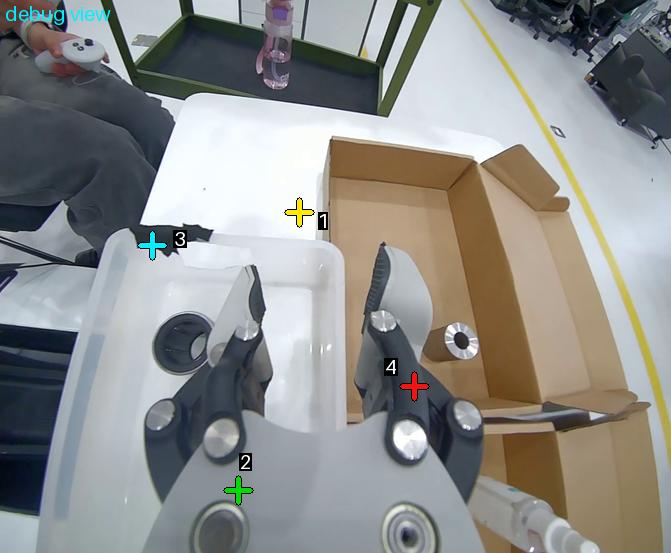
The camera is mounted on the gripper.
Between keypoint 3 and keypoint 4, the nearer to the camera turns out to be keypoint 4.
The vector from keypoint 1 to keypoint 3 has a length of 18.7 cm.
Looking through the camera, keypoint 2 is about 4.9 cm away.
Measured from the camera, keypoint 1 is 35.4 cm away.
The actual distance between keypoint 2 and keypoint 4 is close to 4.8 cm.
